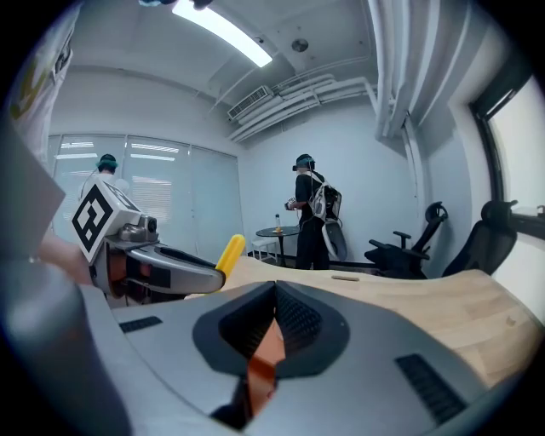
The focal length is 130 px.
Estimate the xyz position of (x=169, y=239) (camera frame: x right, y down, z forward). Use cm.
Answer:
(-166.0, 35.4, 167.9)

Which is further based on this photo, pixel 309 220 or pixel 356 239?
pixel 356 239

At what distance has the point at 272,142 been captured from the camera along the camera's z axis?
2502 mm

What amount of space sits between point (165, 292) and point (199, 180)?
2508 mm

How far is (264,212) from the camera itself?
8.868 ft

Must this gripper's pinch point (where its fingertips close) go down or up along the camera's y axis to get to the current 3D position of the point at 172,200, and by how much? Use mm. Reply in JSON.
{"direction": "up", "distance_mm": 323}

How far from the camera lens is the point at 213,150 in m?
2.284

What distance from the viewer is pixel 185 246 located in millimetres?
1880

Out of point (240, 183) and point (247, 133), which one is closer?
point (247, 133)

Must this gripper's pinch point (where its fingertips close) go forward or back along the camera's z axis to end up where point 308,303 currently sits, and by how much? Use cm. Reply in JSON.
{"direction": "back", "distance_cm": 3.9}

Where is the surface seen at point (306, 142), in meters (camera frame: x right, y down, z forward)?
(0.588, -1.350, 2.096)

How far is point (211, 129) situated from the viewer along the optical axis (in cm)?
222.3

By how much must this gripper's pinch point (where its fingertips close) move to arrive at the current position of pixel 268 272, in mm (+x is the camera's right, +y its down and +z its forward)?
(-23, 231, 527)

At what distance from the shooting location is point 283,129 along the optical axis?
2.345 metres

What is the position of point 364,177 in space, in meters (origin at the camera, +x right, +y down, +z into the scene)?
(1.344, -0.591, 1.638)

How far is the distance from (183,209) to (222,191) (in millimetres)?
873

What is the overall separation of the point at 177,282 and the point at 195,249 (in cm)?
237.3

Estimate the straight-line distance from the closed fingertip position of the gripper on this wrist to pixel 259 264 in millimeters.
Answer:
682

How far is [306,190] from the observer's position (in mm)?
1264

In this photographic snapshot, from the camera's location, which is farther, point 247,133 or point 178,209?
point 247,133

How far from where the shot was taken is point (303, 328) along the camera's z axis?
6.4cm

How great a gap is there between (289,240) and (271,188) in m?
1.106

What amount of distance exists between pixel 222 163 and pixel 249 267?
2487 millimetres

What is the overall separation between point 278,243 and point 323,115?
101.78 inches

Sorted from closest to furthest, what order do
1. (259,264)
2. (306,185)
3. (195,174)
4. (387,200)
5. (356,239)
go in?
(259,264) < (306,185) < (387,200) < (356,239) < (195,174)

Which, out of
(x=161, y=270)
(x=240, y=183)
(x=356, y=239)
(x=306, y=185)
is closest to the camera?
(x=161, y=270)

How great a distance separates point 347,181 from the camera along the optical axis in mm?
1788
